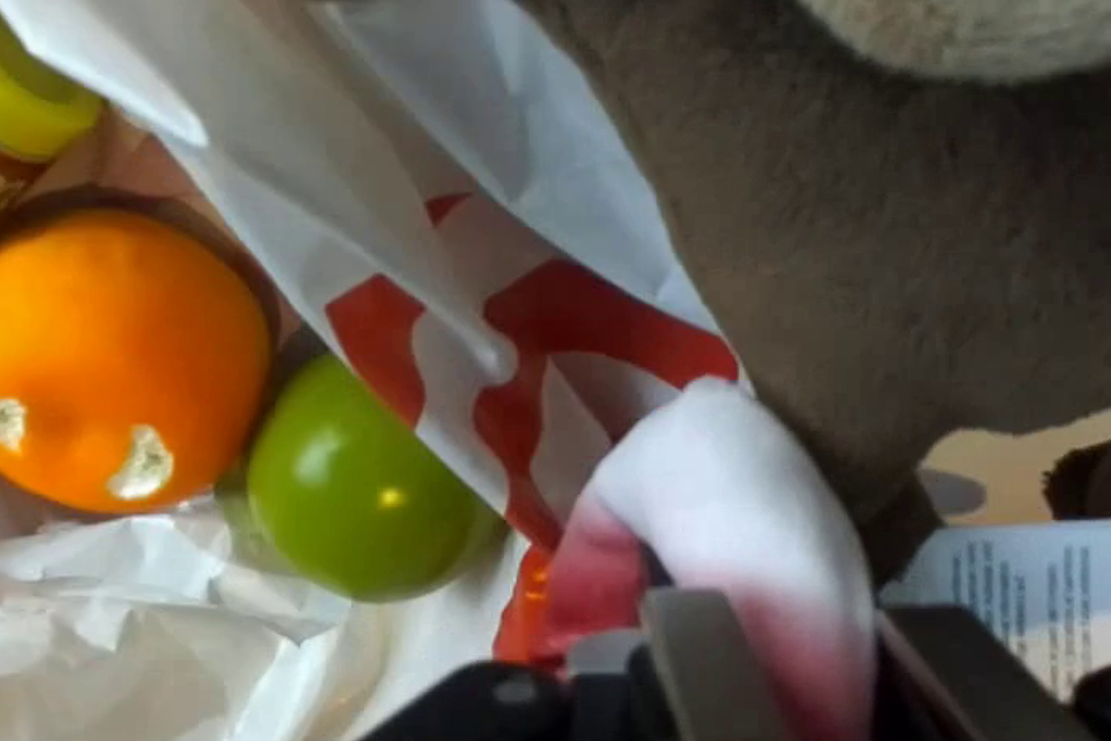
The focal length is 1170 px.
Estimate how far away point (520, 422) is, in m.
0.236
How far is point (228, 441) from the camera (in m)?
0.281
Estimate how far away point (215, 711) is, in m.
0.331
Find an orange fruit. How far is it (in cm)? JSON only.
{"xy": [102, 329], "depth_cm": 25.4}
